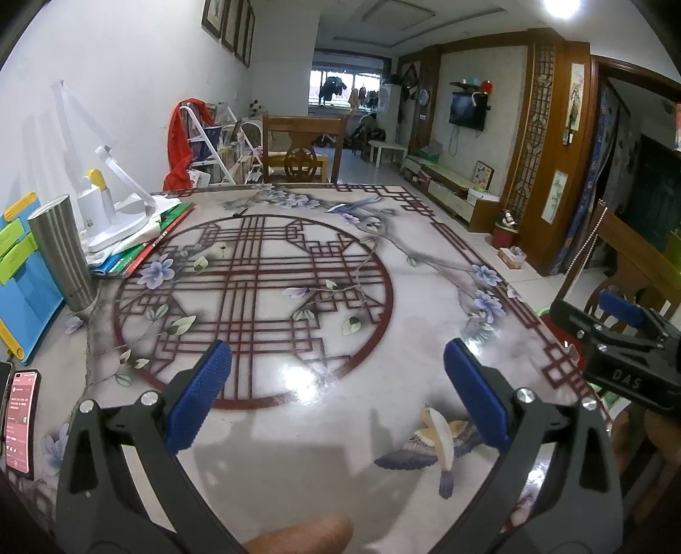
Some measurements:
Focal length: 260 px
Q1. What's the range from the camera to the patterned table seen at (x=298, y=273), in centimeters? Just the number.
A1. 38.8

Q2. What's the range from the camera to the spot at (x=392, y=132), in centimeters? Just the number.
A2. 463.8

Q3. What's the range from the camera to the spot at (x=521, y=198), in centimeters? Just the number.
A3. 207.4

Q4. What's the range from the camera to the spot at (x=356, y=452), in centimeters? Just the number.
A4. 18.3

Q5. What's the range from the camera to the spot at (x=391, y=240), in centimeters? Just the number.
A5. 49.9

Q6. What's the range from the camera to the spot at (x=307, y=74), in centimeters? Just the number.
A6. 291.9

